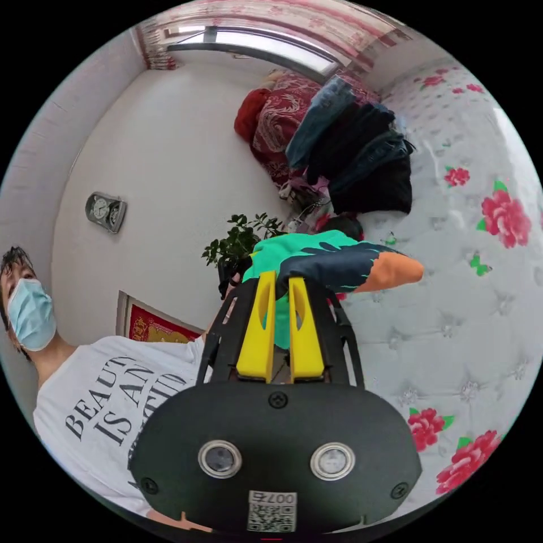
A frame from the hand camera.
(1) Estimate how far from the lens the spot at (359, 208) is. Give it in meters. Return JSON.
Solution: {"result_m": 0.490}
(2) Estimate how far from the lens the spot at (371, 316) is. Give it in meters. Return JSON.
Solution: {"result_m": 0.326}
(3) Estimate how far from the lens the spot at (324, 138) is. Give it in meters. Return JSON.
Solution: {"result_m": 0.361}
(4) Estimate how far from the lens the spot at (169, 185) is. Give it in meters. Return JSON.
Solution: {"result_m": 0.949}
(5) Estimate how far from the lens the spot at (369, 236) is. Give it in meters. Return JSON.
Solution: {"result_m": 0.431}
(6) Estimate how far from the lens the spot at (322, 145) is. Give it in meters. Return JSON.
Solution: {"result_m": 0.383}
